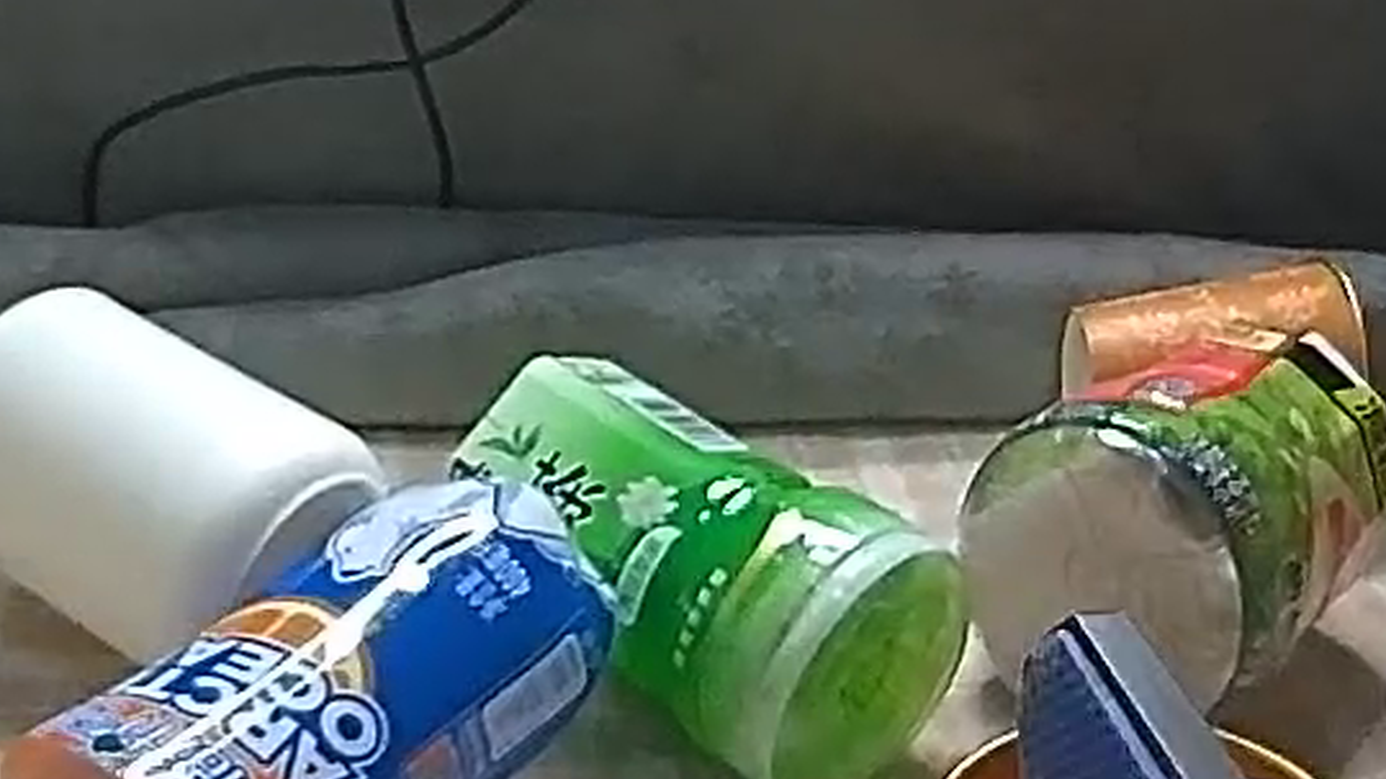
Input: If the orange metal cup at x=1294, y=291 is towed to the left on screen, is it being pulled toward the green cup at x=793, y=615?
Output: yes
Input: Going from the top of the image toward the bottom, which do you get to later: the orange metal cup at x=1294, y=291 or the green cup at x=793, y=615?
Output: the green cup
